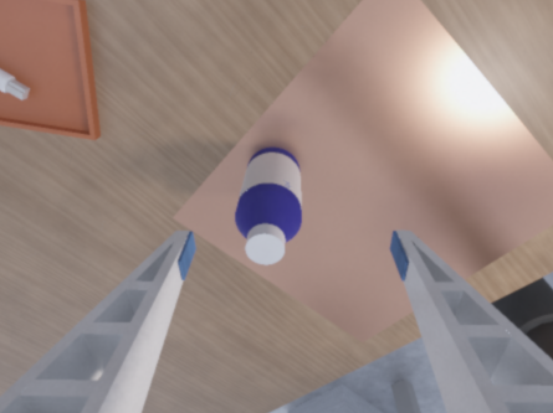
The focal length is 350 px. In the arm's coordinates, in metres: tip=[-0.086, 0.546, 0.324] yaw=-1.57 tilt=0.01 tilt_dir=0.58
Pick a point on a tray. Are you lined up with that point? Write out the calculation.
Tray: at (20, 48)
Spot straight below the gripper: (292, 77)
Error right in the picture ≈ -0.252 m
Error up in the picture ≈ 0.029 m
Picture right, in the arm's axes = (cos(yaw), sin(yaw)) = (cos(-1.57), sin(-1.57)) = (0.001, -1.000)
Picture up, in the arm's axes = (-sin(yaw), cos(yaw)) = (1.000, 0.001)
Move = error right * picture right + error up * picture up = -0.252 * (0.001, -1.000) + 0.029 * (1.000, 0.001) = (0.029, 0.252) m
Goal = tip + move = (-0.086, 0.546) + (0.029, 0.252) = (-0.057, 0.798) m
Length of the move = sqrt(0.029^2 + 0.252^2) = 0.254 m
Lined up (within 0.02 m)? 0.254 >= 0.02, so no
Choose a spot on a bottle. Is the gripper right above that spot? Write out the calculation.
Bottle: at (270, 204)
Spot straight below the gripper: (292, 77)
Error right in the picture ≈ -0.018 m
Error up in the picture ≈ -0.077 m
Picture right, in the arm's axes = (cos(yaw), sin(yaw)) = (cos(-1.57), sin(-1.57)) = (0.001, -1.000)
Picture up, in the arm's axes = (-sin(yaw), cos(yaw)) = (1.000, 0.001)
Move = error right * picture right + error up * picture up = -0.018 * (0.001, -1.000) + (-0.077) * (1.000, 0.001) = (-0.077, 0.018) m
Goal = tip + move = (-0.086, 0.546) + (-0.077, 0.018) = (-0.163, 0.564) m
Length of the move = sqrt((-0.077)^2 + 0.018^2) = 0.079 m
Lined up (within 0.02 m)? 0.079 >= 0.02, so no
